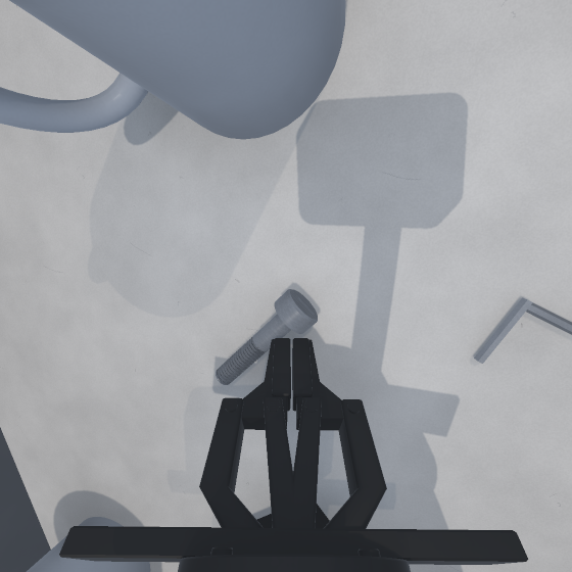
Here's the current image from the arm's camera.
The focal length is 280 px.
Question: How far into the scene is the spot at pixel (152, 280), counting from the camera? (Unit: centimeters) Answer in JSON.
Answer: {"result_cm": 15.1}

Question: How far into the scene is the spot at pixel (539, 561), counting from the camera? (Unit: centimeters) Answer in JSON.
Answer: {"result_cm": 13.0}

Question: How far into the scene is the bolt seen at (270, 332), counting from the camera? (Unit: centimeters) Answer in JSON.
Answer: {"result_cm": 12.4}

Question: How far into the scene is the spot at pixel (88, 138), counting from the camera? (Unit: centimeters) Answer in JSON.
Answer: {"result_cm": 14.3}

